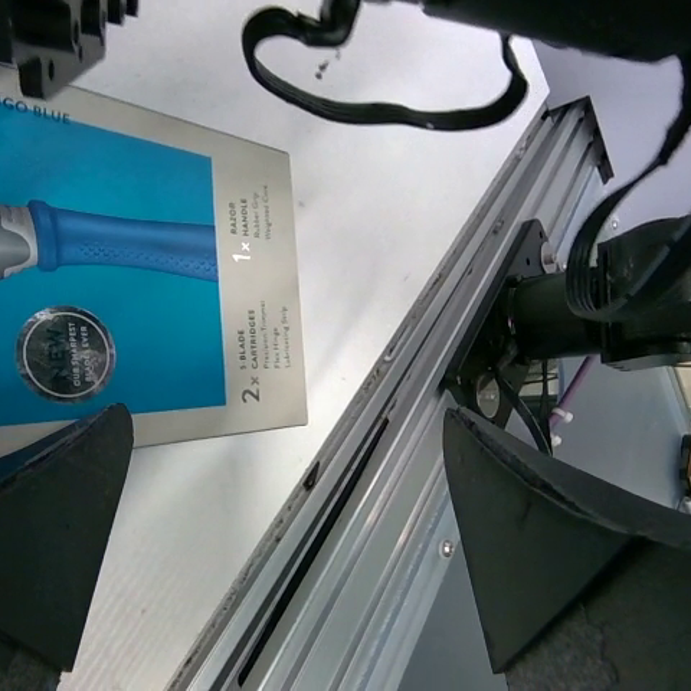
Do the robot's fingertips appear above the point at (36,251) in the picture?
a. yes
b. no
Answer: b.
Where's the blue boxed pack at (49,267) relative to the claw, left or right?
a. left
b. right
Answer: a.
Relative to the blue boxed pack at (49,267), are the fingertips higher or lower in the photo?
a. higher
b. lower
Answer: b.
